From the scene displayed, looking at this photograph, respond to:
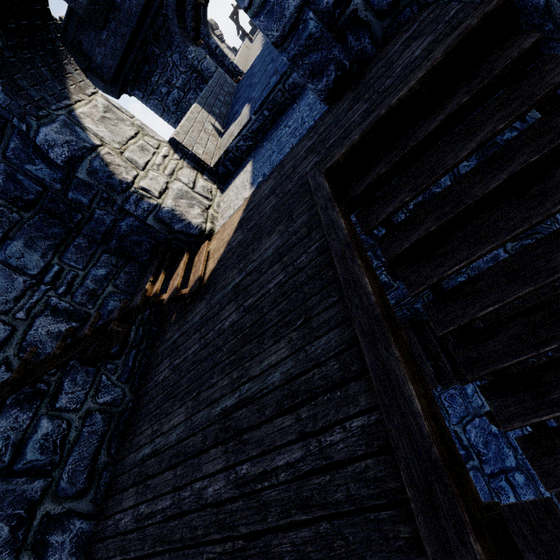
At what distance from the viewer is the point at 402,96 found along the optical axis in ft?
8.43

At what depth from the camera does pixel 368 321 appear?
1600 millimetres

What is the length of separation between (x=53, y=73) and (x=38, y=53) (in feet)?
0.85

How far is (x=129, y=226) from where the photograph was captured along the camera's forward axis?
515 cm

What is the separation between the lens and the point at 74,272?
4.66 metres

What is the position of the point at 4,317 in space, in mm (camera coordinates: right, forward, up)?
(-3607, 3670, -487)

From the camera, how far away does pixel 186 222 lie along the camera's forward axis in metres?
4.95

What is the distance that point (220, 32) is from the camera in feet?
183

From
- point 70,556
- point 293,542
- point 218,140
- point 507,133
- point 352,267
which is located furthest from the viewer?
point 218,140

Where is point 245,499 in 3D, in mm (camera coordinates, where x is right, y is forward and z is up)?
(-215, 1738, -1361)

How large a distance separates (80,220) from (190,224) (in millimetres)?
1935

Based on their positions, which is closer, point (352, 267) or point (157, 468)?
point (352, 267)

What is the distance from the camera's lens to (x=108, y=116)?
16.6 feet

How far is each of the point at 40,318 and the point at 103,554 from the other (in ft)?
9.73

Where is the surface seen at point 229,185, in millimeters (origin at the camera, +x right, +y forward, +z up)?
(-1138, 6336, 2128)

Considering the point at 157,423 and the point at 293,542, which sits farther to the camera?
the point at 157,423

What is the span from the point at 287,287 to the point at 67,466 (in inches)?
134

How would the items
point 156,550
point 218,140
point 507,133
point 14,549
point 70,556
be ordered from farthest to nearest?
point 218,140
point 507,133
point 70,556
point 14,549
point 156,550

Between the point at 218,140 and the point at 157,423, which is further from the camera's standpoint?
the point at 218,140

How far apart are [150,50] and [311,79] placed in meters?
13.3

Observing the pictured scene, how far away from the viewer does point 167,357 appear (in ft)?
13.1

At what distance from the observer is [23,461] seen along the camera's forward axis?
306 cm

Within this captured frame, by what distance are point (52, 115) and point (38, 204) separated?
1.46 m
